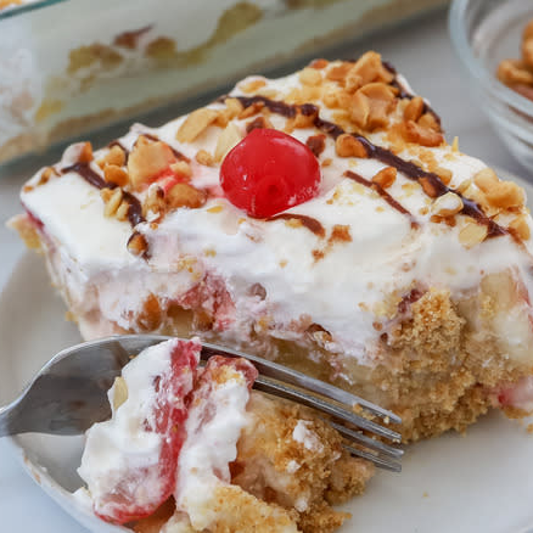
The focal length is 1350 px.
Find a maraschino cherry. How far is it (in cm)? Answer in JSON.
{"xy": [269, 173], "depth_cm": 25.0}
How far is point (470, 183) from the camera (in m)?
0.254
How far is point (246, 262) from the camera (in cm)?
24.9
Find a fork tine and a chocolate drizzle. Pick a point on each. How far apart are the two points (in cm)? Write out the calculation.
Fork tine: at (303, 382), depth ≈ 24.8 cm
Chocolate drizzle: at (382, 157), depth ≈ 26.3 cm
Offset in the image plane ≈ 4.5 cm
Depth offset = 26.3 − 24.8 = 1.5 cm
Distance = √(offset in the image plane² + depth offset²) = √(4.5² + 1.5²) = 4.7 cm
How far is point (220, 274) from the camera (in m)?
0.253
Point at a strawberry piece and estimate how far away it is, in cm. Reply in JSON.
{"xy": [172, 443], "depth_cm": 23.9}
